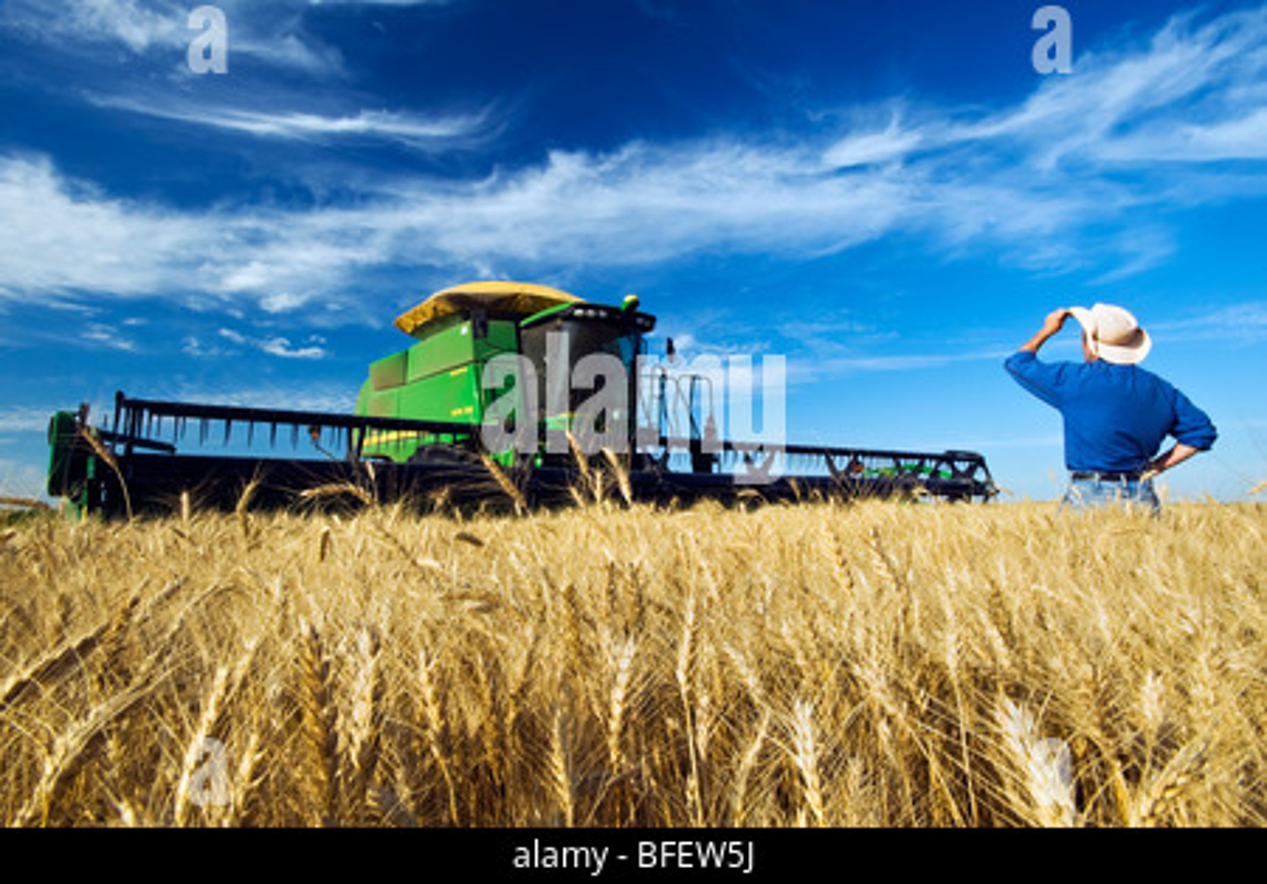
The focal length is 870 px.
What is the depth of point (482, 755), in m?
1.264
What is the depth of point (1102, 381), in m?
3.280
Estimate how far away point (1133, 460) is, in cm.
333.1
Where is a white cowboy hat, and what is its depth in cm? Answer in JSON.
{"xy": [1113, 333], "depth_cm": 328.5}
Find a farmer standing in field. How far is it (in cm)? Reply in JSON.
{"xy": [1110, 409], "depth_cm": 328.0}
